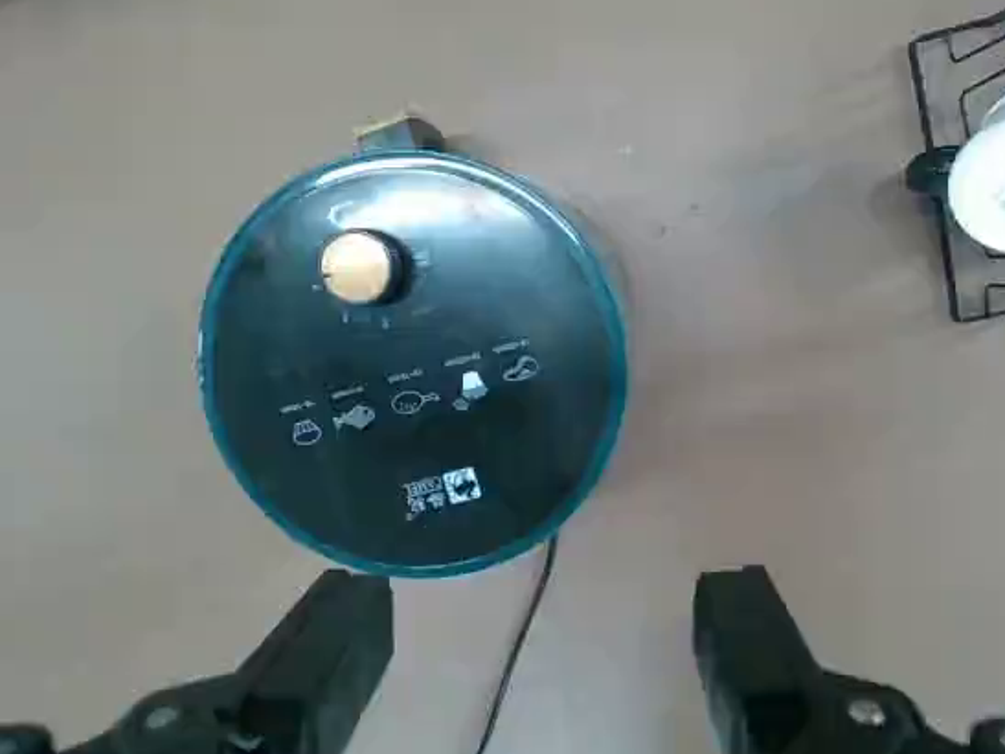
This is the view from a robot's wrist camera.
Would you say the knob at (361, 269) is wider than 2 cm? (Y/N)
Y
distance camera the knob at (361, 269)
316 mm or so.
